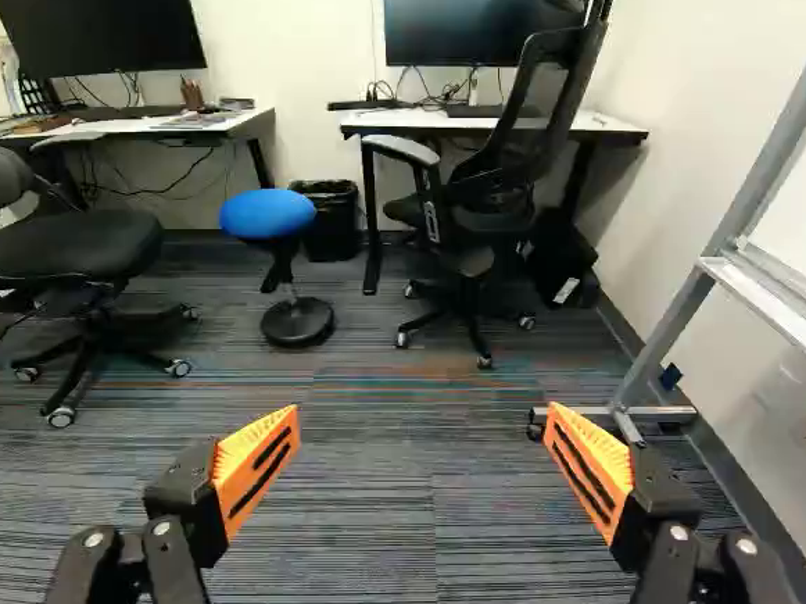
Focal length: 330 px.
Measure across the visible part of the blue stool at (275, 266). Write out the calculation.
Actual span ~ 60.9 cm
Endpoints: (262, 189), (290, 346)
Span in pixels = sqrt((290 - 262)**2 + (346 - 189)**2) = 159 px
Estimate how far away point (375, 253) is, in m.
1.937
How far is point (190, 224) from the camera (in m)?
2.135
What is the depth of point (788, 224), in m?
0.572
